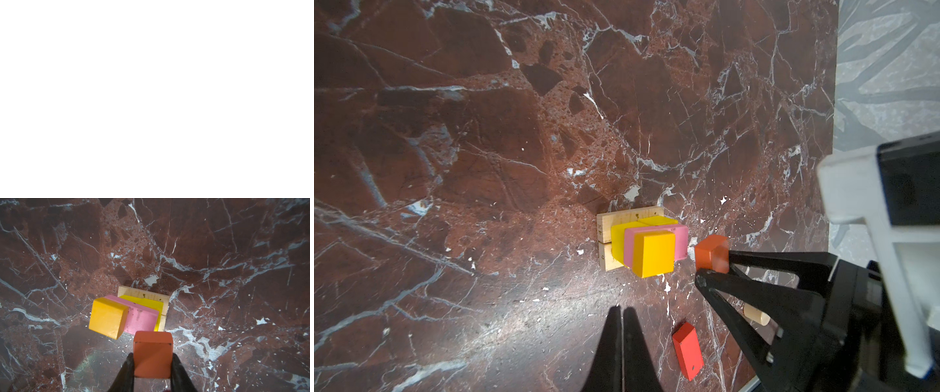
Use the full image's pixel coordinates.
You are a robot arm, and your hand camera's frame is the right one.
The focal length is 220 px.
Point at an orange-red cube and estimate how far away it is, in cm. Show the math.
Location: (711, 254)
Endpoints: (711, 235), (712, 270)
Size in the image = sqrt((712 - 711)**2 + (270 - 235)**2) = 35 px
Physical size ~ 2.7 cm
Depth = focal length * physical size / size in the image = 220 * 2.7 / 35 = 17.0 cm
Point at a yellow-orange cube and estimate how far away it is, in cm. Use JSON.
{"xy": [653, 254], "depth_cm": 16.4}
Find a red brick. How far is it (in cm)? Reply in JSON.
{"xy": [688, 351], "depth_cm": 28.2}
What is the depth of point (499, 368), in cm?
18.4
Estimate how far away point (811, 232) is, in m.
0.486
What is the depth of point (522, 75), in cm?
17.9
